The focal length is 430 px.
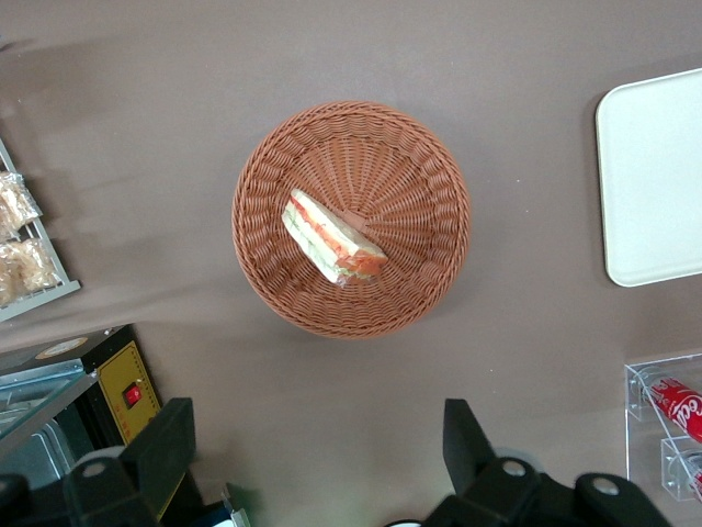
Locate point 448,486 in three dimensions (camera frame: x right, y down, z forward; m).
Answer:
(0.150, 0.348, 0.676)

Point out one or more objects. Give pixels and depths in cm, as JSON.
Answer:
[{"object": "sandwich", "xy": [332, 239], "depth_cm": 47.1}, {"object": "basket", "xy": [440, 175], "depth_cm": 52.0}]

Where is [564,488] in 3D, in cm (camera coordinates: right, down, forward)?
(5.2, 5.4, 10.4)

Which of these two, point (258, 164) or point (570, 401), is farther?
point (570, 401)

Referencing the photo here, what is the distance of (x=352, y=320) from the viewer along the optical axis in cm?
56.8

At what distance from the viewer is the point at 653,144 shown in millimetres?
548

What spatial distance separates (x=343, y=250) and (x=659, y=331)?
0.489m

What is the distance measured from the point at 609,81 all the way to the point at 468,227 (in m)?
0.259

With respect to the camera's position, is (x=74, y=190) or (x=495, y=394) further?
(x=495, y=394)

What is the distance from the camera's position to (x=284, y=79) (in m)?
0.535

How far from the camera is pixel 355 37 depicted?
0.523 m

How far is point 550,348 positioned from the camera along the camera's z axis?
0.618 metres

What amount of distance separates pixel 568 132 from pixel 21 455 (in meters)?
0.764

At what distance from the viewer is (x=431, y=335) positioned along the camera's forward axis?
61.5 cm

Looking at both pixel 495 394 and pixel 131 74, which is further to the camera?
pixel 495 394

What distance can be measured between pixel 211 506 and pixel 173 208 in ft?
1.579

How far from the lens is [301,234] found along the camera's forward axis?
20.10 inches

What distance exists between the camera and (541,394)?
0.636 m
